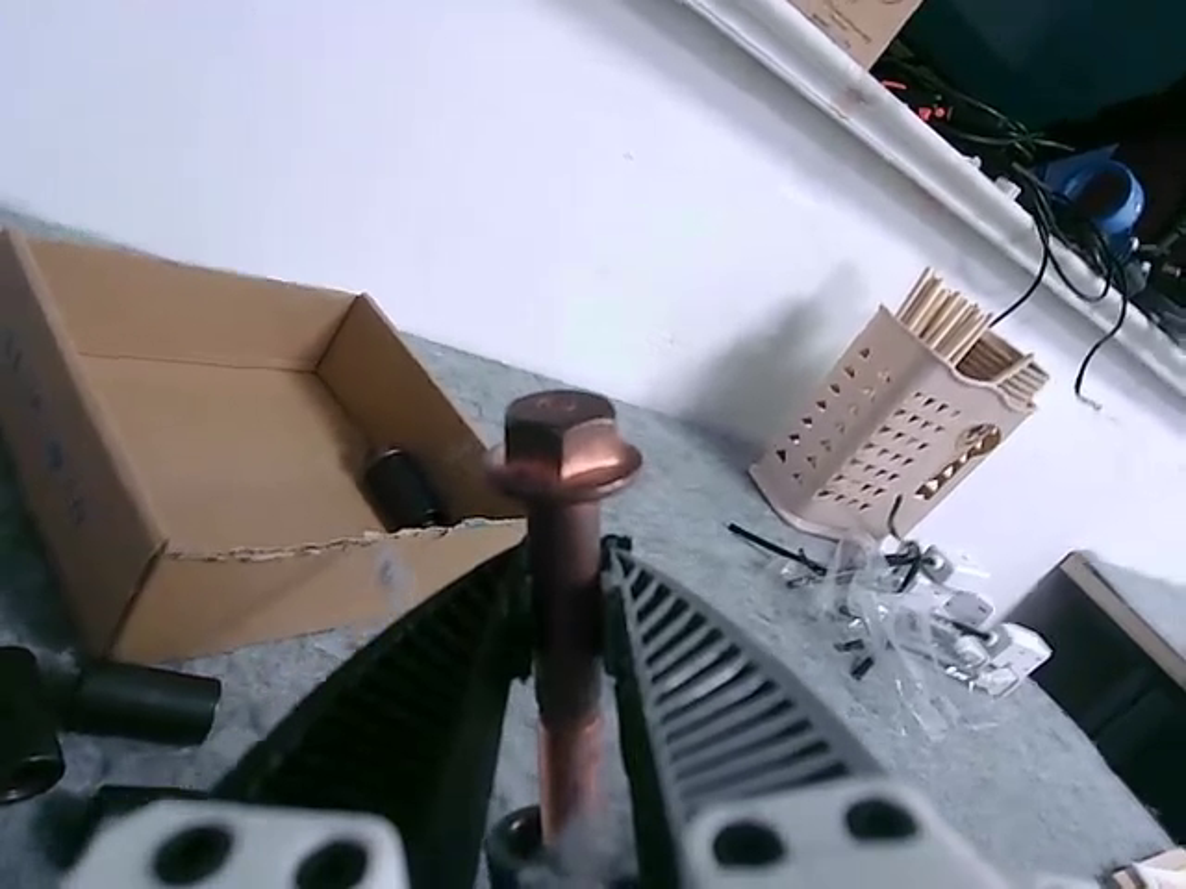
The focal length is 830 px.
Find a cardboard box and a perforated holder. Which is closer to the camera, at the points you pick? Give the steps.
Cardboard box: pixel (195, 412), depth ≈ 33.9 cm
Perforated holder: pixel (895, 425), depth ≈ 57.1 cm
Compare the depths: 33.9 < 57.1
Closer to the camera: cardboard box
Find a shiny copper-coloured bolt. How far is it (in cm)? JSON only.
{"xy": [566, 458], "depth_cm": 11.9}
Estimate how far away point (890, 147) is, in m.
0.554
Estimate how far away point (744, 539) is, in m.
0.548
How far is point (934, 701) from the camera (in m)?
0.504
